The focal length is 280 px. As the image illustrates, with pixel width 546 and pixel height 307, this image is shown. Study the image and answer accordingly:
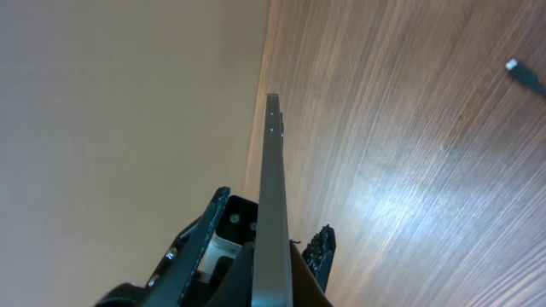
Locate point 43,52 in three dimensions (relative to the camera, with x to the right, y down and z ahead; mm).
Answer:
(-289, -128, 350)

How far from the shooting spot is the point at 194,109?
538mm

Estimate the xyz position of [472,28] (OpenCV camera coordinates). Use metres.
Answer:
(0.225, -0.138, 0.305)

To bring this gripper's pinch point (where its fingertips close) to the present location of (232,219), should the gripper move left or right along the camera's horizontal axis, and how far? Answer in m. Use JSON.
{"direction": "left", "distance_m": 0.030}

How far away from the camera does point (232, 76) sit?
55.5 cm

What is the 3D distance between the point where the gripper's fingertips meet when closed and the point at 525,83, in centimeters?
34.1

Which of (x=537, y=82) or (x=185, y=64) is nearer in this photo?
(x=537, y=82)

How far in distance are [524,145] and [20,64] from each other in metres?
0.596

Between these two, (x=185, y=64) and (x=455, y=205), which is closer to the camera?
(x=455, y=205)

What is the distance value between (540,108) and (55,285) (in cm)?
80.0

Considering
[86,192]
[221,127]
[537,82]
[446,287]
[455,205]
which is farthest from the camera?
[221,127]

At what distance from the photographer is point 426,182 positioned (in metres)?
0.384

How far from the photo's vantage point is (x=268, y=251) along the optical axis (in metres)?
0.073

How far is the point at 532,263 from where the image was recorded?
316mm

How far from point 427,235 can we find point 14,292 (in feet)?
2.298

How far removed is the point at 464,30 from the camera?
31.0 centimetres

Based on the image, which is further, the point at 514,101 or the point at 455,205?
the point at 455,205

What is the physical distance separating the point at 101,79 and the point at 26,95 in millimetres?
91

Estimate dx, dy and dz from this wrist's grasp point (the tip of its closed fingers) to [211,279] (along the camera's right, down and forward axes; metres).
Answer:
(-0.034, 0.038, 0.065)

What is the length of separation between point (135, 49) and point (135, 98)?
0.259 ft

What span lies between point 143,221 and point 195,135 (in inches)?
8.74

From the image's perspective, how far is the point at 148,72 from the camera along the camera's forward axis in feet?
1.458

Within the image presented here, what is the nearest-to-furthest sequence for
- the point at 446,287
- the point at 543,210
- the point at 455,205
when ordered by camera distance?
the point at 543,210 → the point at 455,205 → the point at 446,287

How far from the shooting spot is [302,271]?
0.070m

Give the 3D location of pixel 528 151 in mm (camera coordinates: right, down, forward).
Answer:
(277, -2, 294)

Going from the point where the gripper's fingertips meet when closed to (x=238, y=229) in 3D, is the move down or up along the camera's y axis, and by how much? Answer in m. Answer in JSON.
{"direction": "down", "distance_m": 0.026}

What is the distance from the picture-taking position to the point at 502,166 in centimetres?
31.4
